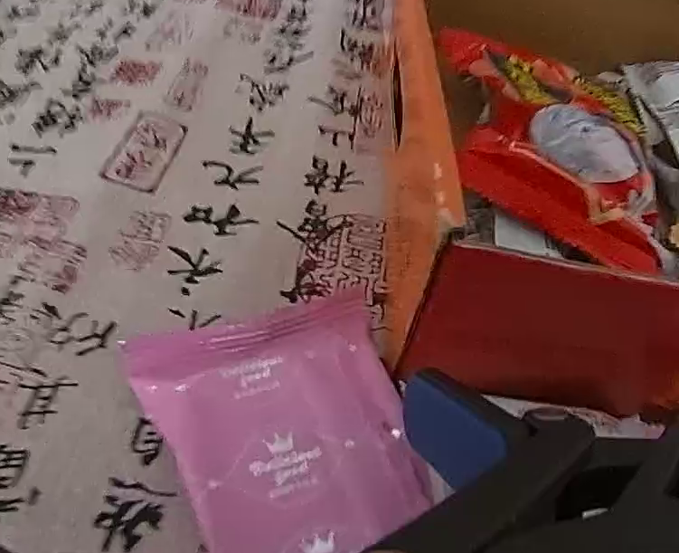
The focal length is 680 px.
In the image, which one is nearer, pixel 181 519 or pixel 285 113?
pixel 181 519

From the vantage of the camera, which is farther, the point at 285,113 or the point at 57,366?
the point at 285,113

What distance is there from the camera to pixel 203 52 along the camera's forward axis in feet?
1.03

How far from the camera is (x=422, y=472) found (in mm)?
164

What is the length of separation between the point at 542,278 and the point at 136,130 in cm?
18.2

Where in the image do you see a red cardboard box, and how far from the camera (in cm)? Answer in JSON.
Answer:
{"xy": [645, 335], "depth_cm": 17.0}

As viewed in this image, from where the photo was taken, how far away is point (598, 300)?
160 mm

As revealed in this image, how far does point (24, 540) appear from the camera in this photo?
153 millimetres

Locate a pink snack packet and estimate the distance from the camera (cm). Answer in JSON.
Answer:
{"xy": [274, 435], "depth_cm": 16.7}

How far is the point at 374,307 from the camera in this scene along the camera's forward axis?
22.8 cm

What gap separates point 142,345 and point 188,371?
0.055 ft

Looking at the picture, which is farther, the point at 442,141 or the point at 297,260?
the point at 297,260

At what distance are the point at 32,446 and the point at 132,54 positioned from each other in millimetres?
210

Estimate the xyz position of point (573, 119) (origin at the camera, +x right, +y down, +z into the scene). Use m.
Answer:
(0.088, -0.054, 0.233)

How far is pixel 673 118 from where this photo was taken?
0.983ft

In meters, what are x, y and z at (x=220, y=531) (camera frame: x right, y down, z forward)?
(-0.025, 0.060, 0.148)

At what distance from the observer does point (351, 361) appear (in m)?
0.19

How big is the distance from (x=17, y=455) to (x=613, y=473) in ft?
0.50

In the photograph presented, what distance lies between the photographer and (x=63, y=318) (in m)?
0.20
